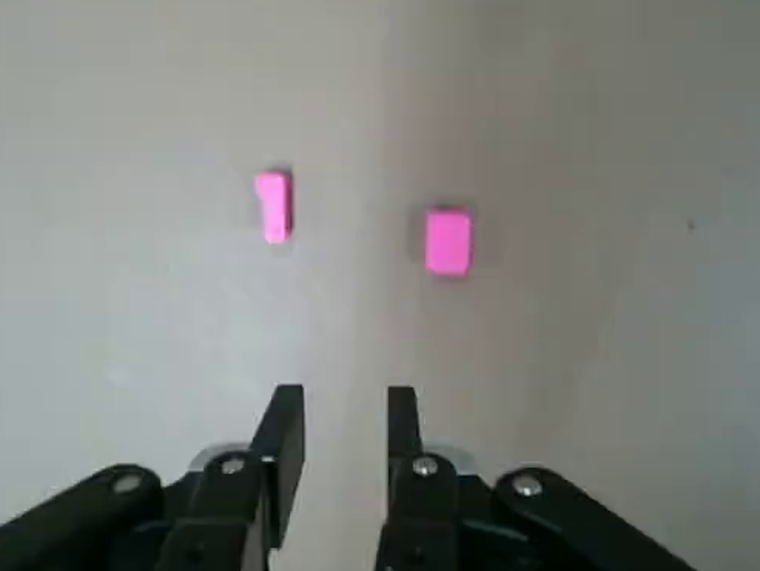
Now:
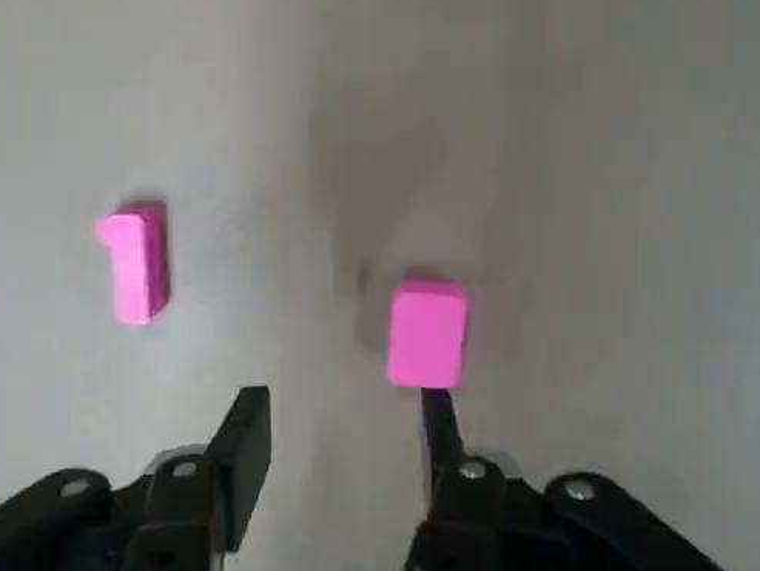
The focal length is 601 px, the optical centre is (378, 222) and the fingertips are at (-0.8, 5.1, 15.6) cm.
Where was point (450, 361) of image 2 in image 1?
[463, 257]
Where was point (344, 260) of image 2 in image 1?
[399, 201]
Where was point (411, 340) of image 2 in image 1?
[440, 244]
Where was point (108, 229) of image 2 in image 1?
[263, 185]
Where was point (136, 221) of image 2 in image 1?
[280, 178]
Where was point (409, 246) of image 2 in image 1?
[438, 186]
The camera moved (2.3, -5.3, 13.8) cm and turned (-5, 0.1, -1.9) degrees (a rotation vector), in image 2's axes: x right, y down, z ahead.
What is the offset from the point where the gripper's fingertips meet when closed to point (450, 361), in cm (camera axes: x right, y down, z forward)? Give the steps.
Same point in image 1: (463, 257)
Lens distortion: small
Corrected for the turn = (463, 257) rotated by (5, -0.1, 1.9) degrees = (461, 207)
Shift in y = 207 − 361 = -154 px
Pixels from centre = 207 − 222 = -15 px
Depth = (focal length × move down − pixels from centre × move ahead) / shift = (601 × (-5.3) − (-15) × 13.8) / (-154) = (-3185.3 − (-207)) / (-154) = -2978.3 / (-154) = 19.3 cm
Right of the camera = (x − centre x) × depth / focal length = (450 − 378) × 19.3 / 601 = 2.3 cm
Down from the camera = (y − centre y) × depth / focal length = (361 − 222) × 19.3 / 601 = 4.5 cm
From the fingertips = (right, down, depth) − fingertips = (2.3, 4.5, 19.3) − (-0.8, 5.1, 15.6) = (3.1, -0.6, 3.7) cm
Between the fingers? no
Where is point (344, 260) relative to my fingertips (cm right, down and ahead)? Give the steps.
Same point in image 1: (399, 201)
Lens distortion: small
Corrected for the turn = (399, 201) rotated by (5, -0.1, 1.9) degrees = (400, 149)
Shift in y = 149 − 260 = -111 px
Pixels from centre = 149 − 222 = -73 px
Depth = (focal length × move down − pixels from centre × move ahead) / shift = (601 × (-5.3) − (-73) × 13.8) / (-111) = (-3185.3 − (-1007.4)) / (-111) = -2177.9 / (-111) = 19.6 cm
Right of the camera = (x − centre x) × depth / focal length = (344 − 378) × 19.6 / 601 = -1.1 cm
Down from the camera = (y − centre y) × depth / focal length = (260 − 222) × 19.6 / 601 = 1.2 cm
From the fingertips = (right, down, depth) − fingertips = (-1.1, 1.2, 19.6) − (-0.8, 5.1, 15.6) = (-0.3, -3.9, 4.0) cm
Between the fingers? no
